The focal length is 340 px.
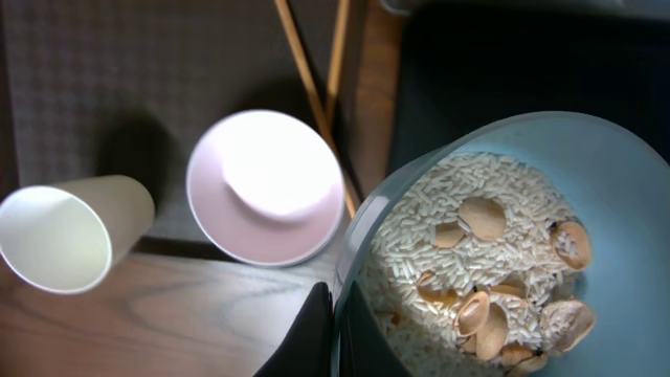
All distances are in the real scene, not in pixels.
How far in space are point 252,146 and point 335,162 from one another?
8.3 cm

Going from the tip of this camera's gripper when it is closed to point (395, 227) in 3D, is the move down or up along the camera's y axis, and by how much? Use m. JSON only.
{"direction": "up", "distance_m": 0.021}

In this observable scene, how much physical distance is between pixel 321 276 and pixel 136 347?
0.208 m

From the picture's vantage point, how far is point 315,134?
0.798ft

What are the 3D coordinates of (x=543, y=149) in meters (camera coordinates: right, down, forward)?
(0.074, -0.013, 0.118)

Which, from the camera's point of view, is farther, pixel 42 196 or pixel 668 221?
pixel 42 196

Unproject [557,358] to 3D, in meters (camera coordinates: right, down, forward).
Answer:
(0.088, 0.067, 0.131)

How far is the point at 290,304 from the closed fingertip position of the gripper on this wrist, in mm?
258

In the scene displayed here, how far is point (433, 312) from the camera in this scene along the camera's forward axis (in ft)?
0.393

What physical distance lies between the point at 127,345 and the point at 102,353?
0.095 feet

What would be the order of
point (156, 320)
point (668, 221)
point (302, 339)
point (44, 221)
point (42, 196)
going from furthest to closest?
point (156, 320)
point (44, 221)
point (42, 196)
point (668, 221)
point (302, 339)

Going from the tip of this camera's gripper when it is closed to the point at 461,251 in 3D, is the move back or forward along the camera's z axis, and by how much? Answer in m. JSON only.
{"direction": "forward", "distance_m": 0.028}

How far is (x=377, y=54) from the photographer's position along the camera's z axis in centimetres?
28.1

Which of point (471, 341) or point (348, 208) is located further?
point (348, 208)

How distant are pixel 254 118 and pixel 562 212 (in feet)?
0.649

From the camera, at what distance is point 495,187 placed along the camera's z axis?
0.125 meters

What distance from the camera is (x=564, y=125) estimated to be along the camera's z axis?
0.342 ft

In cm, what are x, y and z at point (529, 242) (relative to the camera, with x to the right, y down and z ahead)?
(7.5, 2.1, 12.9)

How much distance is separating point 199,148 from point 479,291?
20.8 cm

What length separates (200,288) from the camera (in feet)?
1.088

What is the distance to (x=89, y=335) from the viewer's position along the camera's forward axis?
1.124 feet

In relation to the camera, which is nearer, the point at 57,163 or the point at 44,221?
the point at 44,221

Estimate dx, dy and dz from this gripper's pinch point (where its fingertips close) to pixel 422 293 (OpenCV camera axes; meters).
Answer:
(0.032, 0.002, 0.024)

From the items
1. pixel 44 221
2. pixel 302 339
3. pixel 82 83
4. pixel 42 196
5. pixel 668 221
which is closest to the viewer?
pixel 302 339

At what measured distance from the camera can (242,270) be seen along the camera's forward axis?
328 millimetres

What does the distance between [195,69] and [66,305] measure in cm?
26.8

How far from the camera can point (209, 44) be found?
0.276 meters
